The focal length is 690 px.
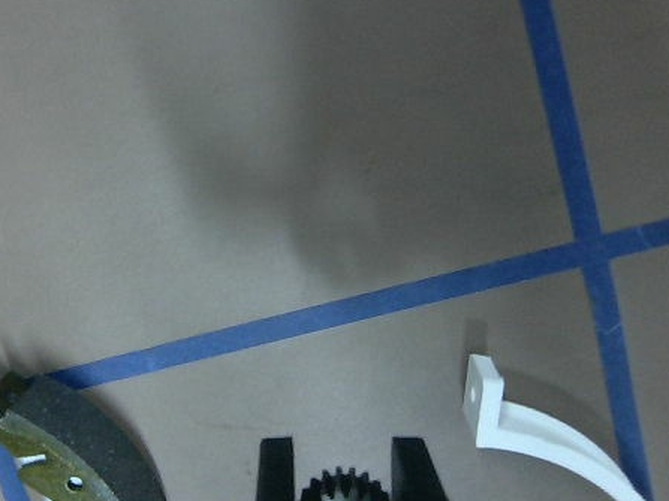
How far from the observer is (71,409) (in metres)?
0.255

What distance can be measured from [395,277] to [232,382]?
75mm

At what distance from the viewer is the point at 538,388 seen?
0.891 ft

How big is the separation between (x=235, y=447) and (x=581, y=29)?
0.655 ft

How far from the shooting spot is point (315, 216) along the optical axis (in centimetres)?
25.3

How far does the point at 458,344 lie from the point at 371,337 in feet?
0.107

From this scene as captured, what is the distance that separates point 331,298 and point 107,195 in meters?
0.091

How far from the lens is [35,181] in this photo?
0.245 metres

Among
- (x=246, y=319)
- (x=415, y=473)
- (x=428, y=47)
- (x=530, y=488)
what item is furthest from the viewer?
(x=530, y=488)

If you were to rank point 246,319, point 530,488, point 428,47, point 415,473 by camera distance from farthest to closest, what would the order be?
point 530,488 → point 246,319 → point 428,47 → point 415,473

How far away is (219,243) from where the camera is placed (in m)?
0.254

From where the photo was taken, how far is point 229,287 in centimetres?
25.8

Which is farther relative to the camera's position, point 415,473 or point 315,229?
point 315,229

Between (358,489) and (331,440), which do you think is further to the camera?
(331,440)

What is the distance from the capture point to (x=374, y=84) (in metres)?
0.242

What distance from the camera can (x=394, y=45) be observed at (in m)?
0.240

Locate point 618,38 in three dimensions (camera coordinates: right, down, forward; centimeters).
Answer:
(9.7, -7.3, 24.2)

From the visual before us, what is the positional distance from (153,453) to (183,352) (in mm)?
45

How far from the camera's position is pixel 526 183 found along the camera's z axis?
0.253m

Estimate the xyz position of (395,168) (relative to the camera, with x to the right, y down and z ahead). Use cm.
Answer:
(2.2, -3.0, 25.0)

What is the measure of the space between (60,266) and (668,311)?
22.7cm

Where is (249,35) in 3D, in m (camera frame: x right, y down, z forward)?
(-0.029, -0.075, 0.237)

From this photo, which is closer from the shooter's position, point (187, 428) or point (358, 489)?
point (358, 489)
